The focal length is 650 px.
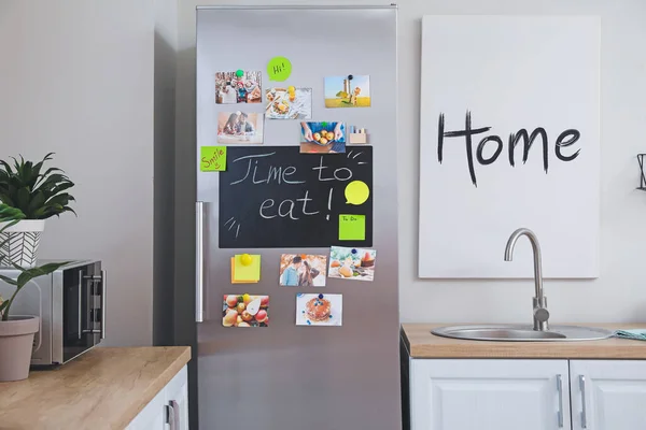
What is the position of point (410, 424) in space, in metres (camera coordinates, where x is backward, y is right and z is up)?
(-2.17, 0.29, -0.70)

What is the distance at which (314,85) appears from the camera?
2.16 metres

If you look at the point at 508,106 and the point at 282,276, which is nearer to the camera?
the point at 282,276

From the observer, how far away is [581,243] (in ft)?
8.69

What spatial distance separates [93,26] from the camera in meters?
2.37

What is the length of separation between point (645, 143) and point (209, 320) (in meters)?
1.91

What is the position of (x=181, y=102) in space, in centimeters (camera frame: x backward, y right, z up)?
(-278, -60, 48)

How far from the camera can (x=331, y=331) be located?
212 cm

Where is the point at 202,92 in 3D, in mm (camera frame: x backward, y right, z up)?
(-2162, -398, 405)

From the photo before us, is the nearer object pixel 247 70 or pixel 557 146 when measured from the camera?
pixel 247 70

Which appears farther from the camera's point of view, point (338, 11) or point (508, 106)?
point (508, 106)

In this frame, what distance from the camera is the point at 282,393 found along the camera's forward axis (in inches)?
83.4

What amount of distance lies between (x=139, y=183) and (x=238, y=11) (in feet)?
2.30

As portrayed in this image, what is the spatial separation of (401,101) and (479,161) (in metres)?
0.41

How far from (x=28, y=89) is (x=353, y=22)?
1.20 m

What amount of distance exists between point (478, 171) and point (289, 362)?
114 centimetres

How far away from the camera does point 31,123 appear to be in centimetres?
236

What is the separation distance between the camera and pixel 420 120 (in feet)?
8.85

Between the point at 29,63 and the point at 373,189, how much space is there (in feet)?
4.38

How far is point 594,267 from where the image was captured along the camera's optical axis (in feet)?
8.70

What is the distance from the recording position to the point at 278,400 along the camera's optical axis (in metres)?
2.12
